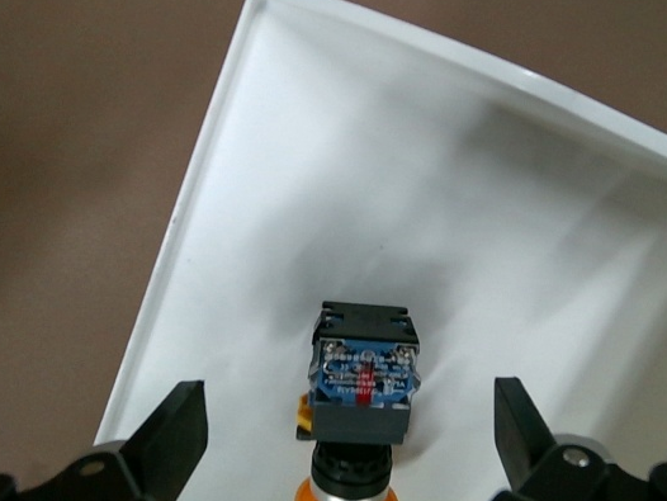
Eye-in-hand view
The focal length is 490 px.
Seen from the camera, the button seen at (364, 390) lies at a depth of 6 inches.
